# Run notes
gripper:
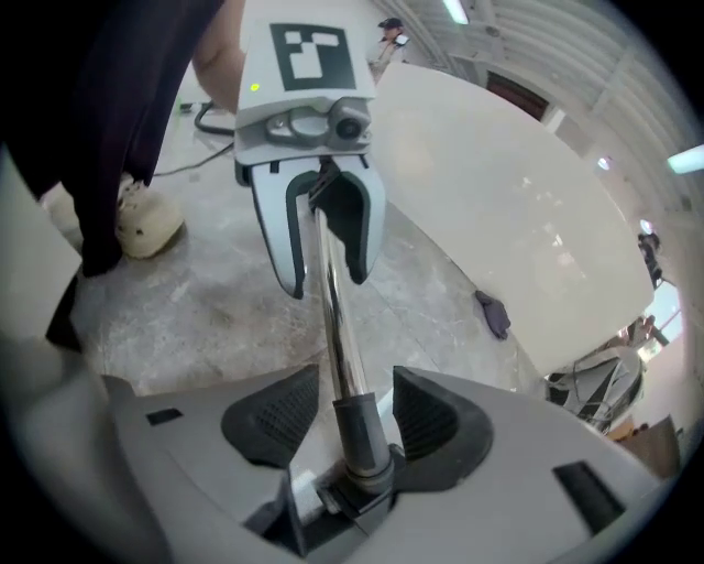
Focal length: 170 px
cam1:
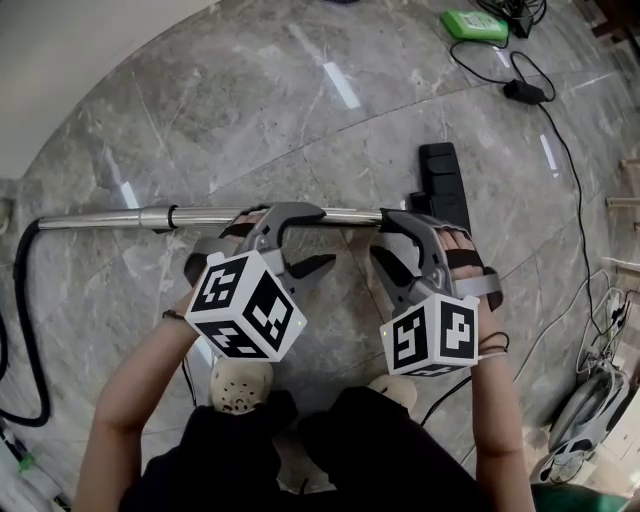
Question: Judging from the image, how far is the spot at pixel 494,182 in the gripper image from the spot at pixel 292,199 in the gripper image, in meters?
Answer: 0.62 meters.

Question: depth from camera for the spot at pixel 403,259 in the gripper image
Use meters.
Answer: 0.41 meters.

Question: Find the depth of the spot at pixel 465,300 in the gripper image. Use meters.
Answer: 0.43 meters.

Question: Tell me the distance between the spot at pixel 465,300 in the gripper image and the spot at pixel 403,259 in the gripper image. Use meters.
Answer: 0.23 meters.

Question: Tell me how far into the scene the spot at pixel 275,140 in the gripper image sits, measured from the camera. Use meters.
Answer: 0.08 meters.

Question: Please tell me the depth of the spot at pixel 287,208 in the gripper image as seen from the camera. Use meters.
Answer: 0.10 meters.

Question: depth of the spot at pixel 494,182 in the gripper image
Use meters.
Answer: 0.39 meters.

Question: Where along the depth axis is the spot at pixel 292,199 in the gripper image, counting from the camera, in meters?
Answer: 0.10 meters.

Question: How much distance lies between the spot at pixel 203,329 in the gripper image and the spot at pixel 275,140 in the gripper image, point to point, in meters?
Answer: 0.20 meters.

